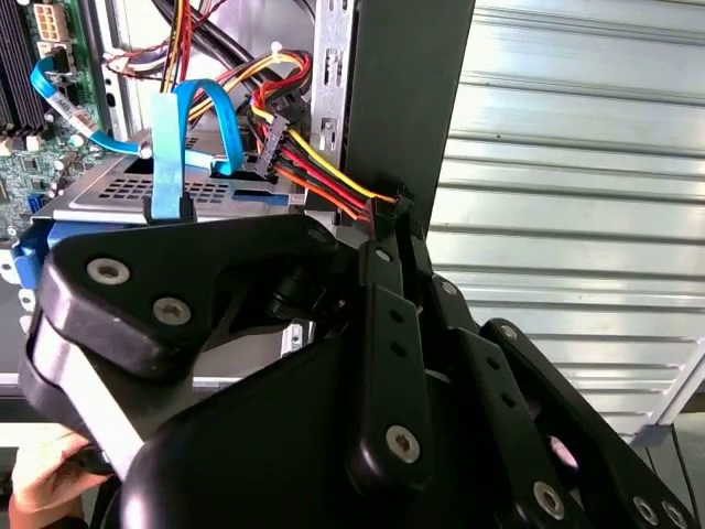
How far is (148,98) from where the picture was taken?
29.2 centimetres

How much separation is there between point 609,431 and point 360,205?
0.330 feet

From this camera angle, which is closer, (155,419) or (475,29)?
(155,419)

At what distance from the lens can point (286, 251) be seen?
10.4 centimetres

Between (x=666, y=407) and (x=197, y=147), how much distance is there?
60.0 cm

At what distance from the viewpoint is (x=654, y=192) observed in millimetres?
368

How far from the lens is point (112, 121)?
11.68 inches

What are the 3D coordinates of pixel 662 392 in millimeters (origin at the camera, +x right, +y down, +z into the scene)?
(370, 155, 512)

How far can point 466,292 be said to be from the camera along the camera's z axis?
41.3 centimetres

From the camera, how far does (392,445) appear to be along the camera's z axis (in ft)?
0.21

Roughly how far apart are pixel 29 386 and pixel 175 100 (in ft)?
0.26

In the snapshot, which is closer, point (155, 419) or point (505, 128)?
point (155, 419)

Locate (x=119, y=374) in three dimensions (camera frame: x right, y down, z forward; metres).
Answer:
(-0.037, 0.018, 0.069)

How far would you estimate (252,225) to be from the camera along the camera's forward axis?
10.4 centimetres

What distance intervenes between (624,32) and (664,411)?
1.512 ft

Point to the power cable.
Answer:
[320, 177]

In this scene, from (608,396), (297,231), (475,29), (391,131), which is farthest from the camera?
(608,396)

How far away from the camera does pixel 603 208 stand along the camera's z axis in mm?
374
